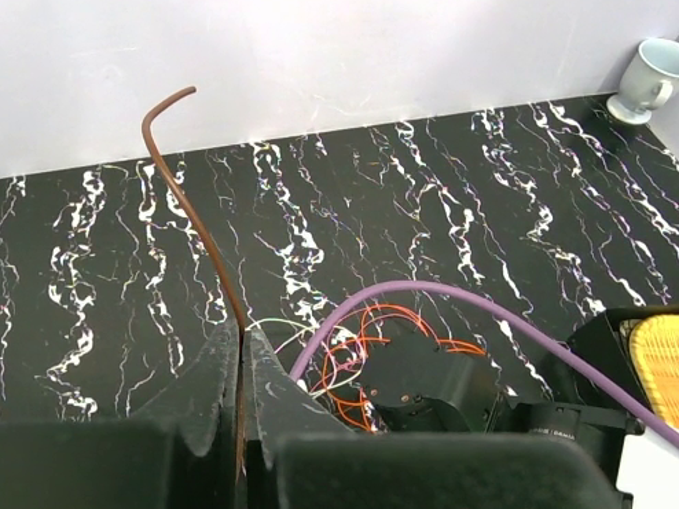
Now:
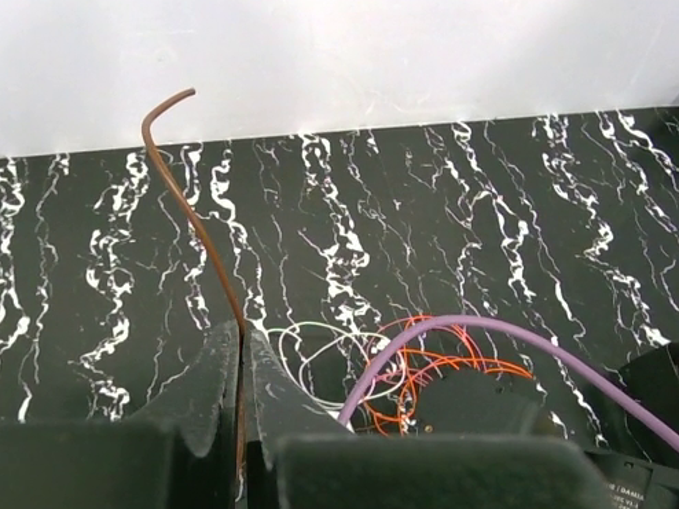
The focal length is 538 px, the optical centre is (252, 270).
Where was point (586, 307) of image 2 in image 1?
[532, 285]
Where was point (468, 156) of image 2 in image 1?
[412, 152]
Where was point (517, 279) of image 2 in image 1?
[466, 264]
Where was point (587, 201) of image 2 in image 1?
[526, 186]
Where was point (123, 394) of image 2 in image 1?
[90, 403]
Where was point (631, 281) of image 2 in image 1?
[572, 257]
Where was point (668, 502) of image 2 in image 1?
[596, 439]
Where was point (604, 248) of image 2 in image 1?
[545, 229]
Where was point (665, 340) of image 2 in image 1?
[604, 308]
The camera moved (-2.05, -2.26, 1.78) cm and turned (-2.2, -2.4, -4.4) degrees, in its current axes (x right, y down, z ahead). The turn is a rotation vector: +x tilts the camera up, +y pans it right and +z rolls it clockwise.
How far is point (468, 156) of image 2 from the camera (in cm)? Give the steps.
In image 1: (412, 152)
Lens distortion: small
With the camera's turn undone = (412, 152) rotated by (2.2, 2.4, 4.4) degrees = (448, 142)
Shift in x = 448 − 468 = -20 px
Pixels from centre = 448 − 252 = 196 px
Depth = (focal length × move right − pixels from centre × move ahead) ÷ shift = (538 × (-2.05) − 196 × 1.78) ÷ (-20) = (-1102.9 − 348.88) ÷ (-20) = -1451.78 ÷ (-20) = 72.6 cm
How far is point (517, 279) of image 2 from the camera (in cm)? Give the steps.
In image 1: (466, 264)
Lens distortion: small
With the camera's turn undone = (466, 264) rotated by (2.2, 2.4, 4.4) degrees = (493, 261)
Shift in x = 493 − 517 = -24 px
Pixels from centre = 493 − 252 = 241 px
Depth = (focal length × move right − pixels from centre × move ahead) ÷ shift = (538 × (-2.05) − 241 × 1.78) ÷ (-24) = (-1102.9 − 428.98) ÷ (-24) = -1531.88 ÷ (-24) = 63.8 cm
